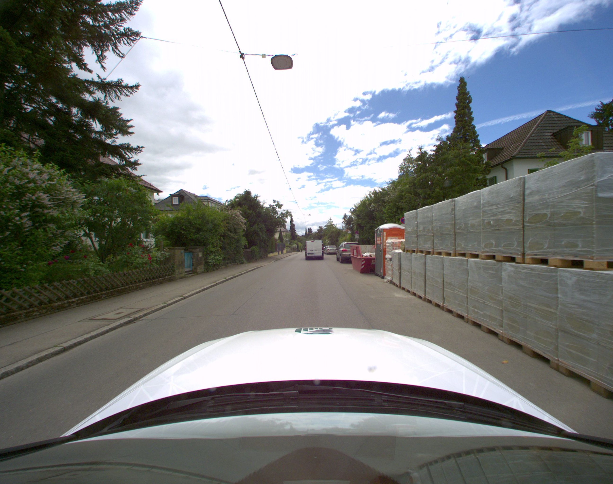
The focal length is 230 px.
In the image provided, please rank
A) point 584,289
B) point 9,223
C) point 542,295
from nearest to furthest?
1. point 584,289
2. point 542,295
3. point 9,223

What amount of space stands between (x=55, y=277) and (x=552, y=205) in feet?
35.4

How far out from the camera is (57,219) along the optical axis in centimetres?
531

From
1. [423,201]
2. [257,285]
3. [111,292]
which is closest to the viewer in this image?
[111,292]

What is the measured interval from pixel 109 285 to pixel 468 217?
30.5ft

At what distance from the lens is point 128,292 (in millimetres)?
7273

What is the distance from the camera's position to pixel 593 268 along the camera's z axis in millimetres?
2426

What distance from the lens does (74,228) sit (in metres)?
5.75

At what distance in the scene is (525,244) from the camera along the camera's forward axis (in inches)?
124

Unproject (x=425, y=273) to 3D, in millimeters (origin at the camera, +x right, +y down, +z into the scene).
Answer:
(2967, 835, 5940)

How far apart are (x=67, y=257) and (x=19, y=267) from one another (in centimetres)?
160

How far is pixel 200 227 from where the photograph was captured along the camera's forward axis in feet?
39.1

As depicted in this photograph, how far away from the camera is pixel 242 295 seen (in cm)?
699

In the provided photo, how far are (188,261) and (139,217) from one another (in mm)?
2964

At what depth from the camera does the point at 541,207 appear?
292 cm

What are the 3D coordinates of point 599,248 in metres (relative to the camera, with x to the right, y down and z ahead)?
(3.05, 0.08, 2.42)

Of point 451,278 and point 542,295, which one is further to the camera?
point 451,278

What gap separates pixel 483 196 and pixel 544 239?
129 centimetres

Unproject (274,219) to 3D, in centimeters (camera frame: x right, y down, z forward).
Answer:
(-453, -263, 2844)

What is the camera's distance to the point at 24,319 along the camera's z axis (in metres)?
4.66

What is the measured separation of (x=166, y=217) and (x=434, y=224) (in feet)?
40.2

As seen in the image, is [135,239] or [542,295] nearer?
[542,295]

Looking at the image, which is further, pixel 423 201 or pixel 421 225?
pixel 423 201
